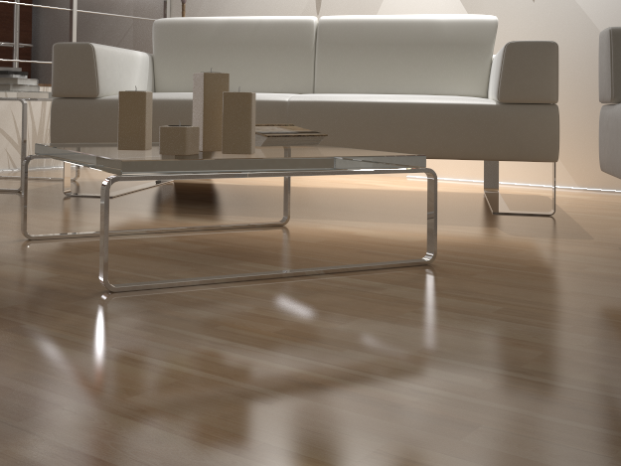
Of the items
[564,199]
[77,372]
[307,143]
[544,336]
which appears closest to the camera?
[77,372]

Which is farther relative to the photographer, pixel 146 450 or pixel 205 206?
pixel 205 206

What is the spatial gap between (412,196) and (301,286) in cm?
185

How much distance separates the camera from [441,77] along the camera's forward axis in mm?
3460

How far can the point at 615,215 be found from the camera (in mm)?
3087

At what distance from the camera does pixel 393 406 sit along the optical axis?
111 cm

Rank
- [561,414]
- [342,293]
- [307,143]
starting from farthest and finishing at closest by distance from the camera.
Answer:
[307,143]
[342,293]
[561,414]

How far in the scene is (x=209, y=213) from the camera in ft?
9.43

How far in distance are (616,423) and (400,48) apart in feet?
8.49

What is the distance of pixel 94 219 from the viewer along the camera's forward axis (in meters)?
2.66

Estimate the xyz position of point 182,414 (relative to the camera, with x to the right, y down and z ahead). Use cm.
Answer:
(-15, 21, 105)

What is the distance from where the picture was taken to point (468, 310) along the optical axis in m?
1.62

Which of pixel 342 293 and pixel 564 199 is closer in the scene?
pixel 342 293

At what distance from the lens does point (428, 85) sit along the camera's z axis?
3.47 meters

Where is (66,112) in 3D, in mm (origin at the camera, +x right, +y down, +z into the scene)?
(-888, -429, 3088)

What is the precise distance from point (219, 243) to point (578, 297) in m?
0.90

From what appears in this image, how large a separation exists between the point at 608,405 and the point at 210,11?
4.30 m

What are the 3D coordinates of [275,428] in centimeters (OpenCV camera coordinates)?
(-4, 21, 102)

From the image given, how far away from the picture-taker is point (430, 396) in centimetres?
115

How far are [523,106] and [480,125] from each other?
15cm

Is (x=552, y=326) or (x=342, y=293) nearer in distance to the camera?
(x=552, y=326)

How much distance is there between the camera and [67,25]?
5769 mm

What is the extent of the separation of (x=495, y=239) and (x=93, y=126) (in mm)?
1473
